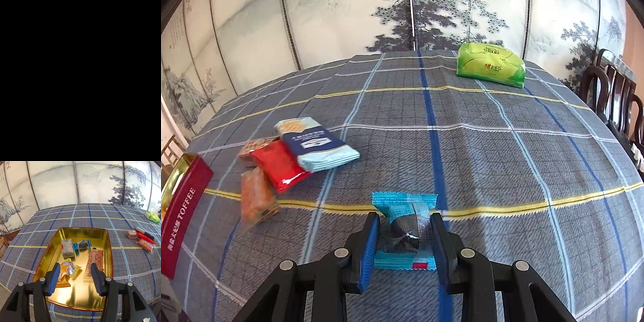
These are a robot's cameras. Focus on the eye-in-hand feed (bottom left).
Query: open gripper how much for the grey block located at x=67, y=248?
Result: around 3.6 centimetres
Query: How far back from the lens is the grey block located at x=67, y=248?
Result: around 22.9 centimetres
